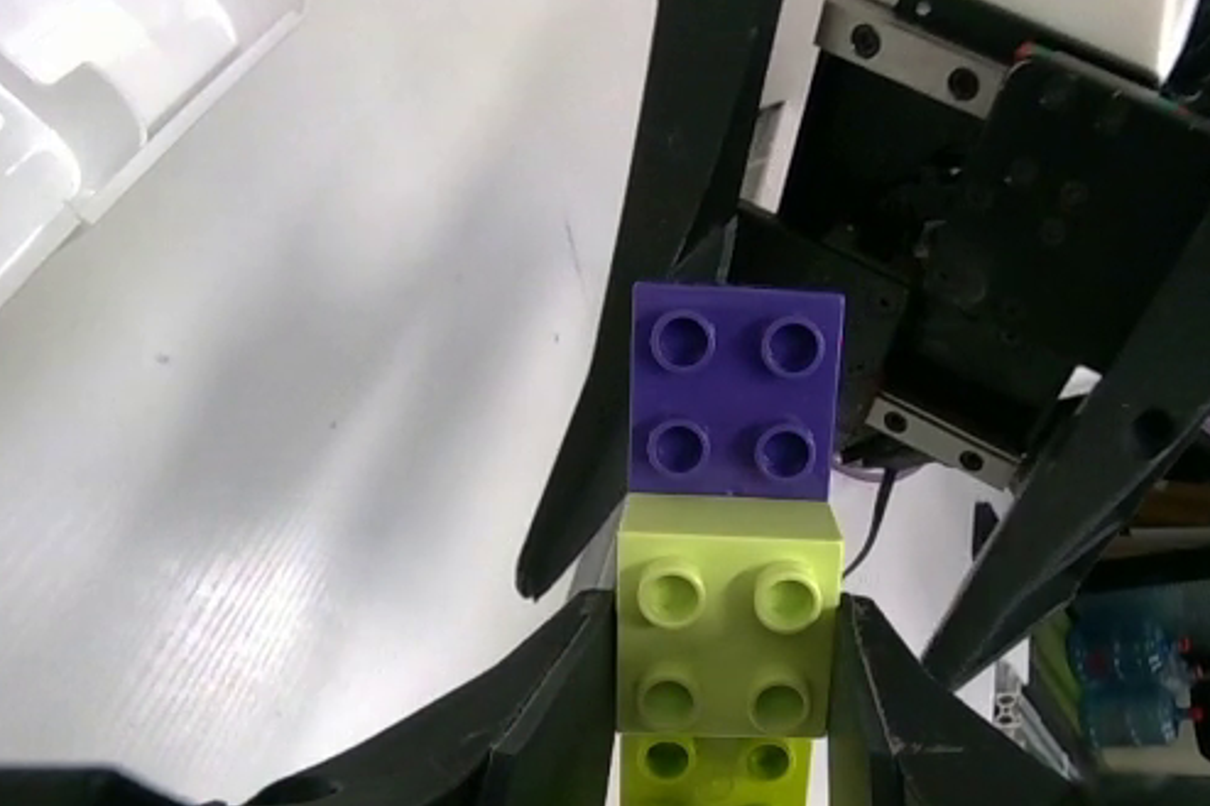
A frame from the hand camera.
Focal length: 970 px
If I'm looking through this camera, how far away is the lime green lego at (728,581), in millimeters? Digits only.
135
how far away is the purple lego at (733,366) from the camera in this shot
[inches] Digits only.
5.7
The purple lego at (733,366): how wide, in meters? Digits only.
0.031
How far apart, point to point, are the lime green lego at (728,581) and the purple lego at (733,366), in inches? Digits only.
1.3
